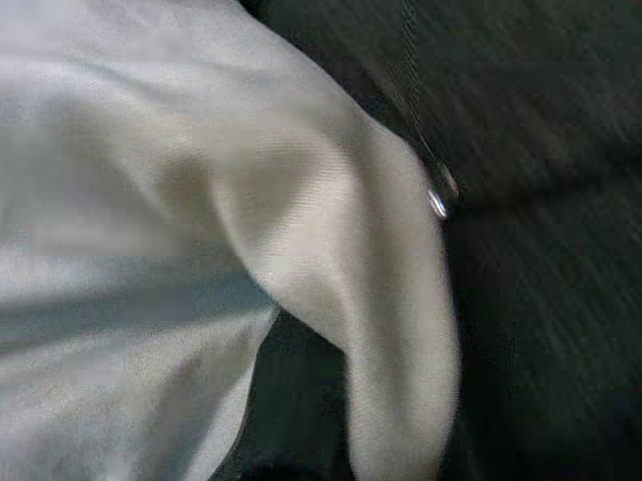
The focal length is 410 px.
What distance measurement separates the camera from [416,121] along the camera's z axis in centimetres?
6.7

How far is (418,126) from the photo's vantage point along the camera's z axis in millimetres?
67

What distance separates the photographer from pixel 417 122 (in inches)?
2.64

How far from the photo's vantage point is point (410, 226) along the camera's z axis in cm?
6.3
